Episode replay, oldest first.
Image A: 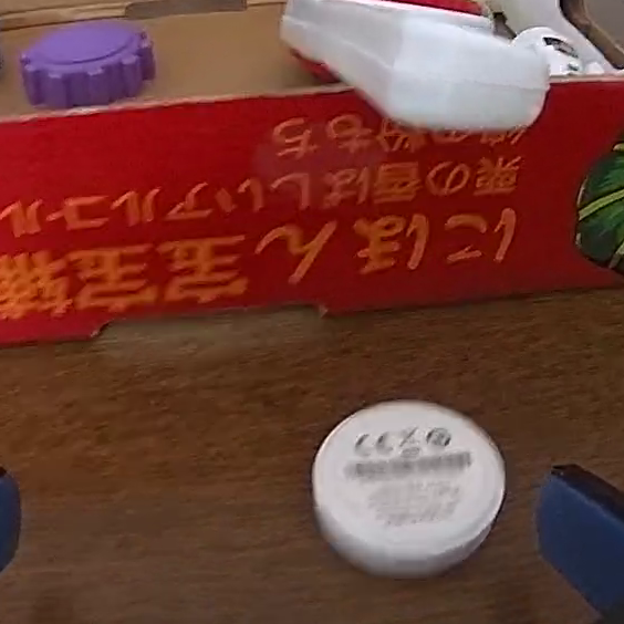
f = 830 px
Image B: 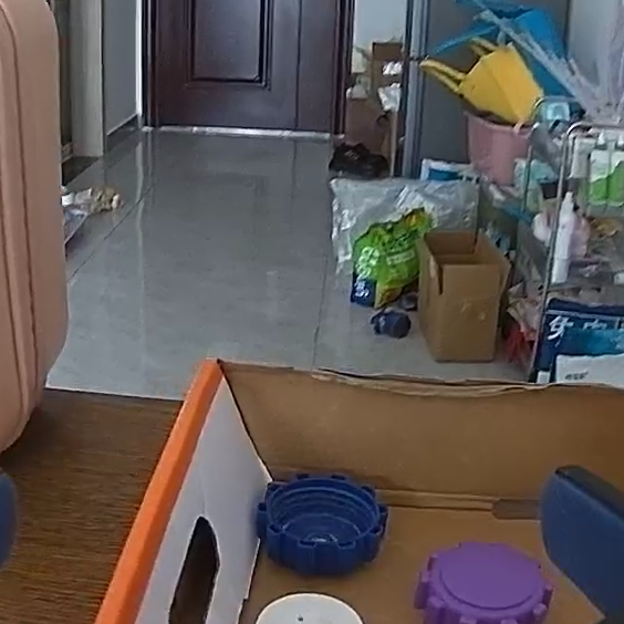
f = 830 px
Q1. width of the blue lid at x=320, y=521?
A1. 5.2 cm

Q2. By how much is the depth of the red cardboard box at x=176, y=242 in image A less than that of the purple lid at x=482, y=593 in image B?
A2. 9.9 cm

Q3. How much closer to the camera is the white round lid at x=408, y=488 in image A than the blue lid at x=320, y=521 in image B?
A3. 16.3 cm

